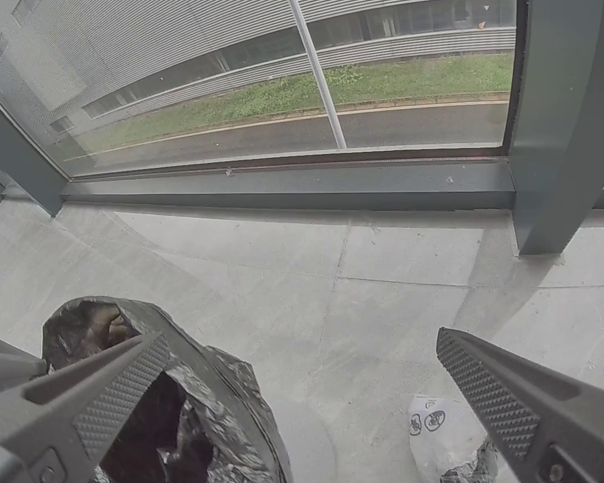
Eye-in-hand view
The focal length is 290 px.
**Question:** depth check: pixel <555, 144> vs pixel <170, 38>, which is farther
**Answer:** Between pixel <555, 144> and pixel <170, 38>, the object deeper in the scene is pixel <170, 38>.

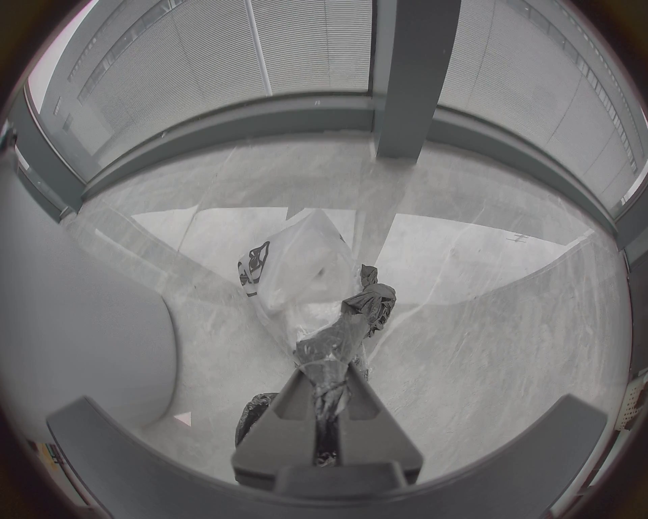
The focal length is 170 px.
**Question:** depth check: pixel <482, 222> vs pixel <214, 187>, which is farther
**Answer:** Between pixel <482, 222> and pixel <214, 187>, the object deeper in the scene is pixel <214, 187>.

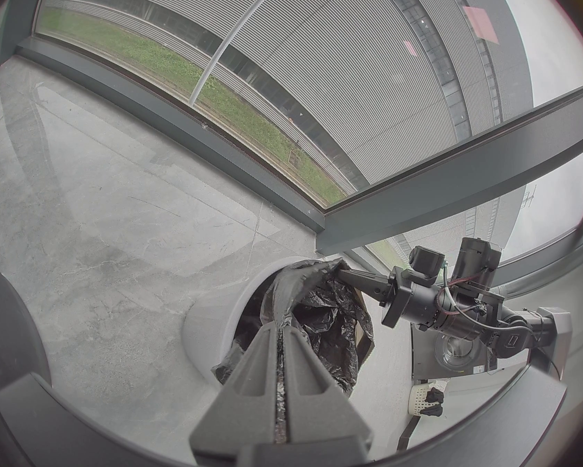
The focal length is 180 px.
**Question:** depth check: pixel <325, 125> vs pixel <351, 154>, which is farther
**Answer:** Between pixel <325, 125> and pixel <351, 154>, the object deeper in the scene is pixel <351, 154>.

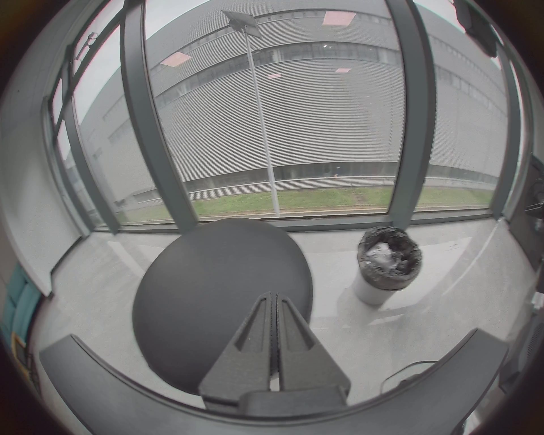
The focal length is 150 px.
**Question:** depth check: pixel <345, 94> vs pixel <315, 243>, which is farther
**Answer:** Between pixel <345, 94> and pixel <315, 243>, the object deeper in the scene is pixel <315, 243>.

